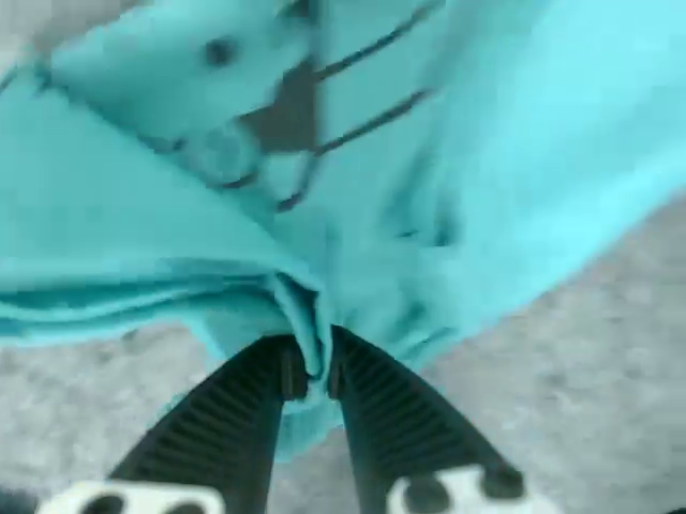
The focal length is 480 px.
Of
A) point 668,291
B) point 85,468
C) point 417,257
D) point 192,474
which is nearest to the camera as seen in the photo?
point 192,474

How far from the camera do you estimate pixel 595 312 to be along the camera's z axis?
0.610ft

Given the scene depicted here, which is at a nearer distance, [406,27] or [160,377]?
[406,27]

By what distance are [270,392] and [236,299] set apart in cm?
5.2

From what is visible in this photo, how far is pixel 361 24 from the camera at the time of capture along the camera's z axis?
0.135m

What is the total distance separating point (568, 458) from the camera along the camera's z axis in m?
0.212

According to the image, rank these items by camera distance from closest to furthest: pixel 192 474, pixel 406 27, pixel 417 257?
pixel 192 474 < pixel 406 27 < pixel 417 257

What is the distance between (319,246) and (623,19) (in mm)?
109

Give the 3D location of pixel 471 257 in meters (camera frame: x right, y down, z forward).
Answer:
(0.043, 0.000, 0.158)

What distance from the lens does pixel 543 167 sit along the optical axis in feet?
0.487

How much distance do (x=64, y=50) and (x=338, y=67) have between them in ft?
0.249

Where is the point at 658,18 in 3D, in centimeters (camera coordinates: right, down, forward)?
(8.9, -6.7, 13.5)

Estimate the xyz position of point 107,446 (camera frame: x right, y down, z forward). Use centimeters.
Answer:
(-9.9, 8.0, 20.7)

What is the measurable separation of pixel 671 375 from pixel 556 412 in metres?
0.048

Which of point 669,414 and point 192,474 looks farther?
point 669,414

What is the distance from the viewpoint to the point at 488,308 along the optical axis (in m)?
0.167

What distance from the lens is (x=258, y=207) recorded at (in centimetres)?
15.3

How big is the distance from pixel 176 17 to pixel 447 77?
77 mm

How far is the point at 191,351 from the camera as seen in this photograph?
0.189m

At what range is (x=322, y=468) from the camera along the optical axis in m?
0.212

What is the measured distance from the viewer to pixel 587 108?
143 millimetres

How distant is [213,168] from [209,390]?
0.074m
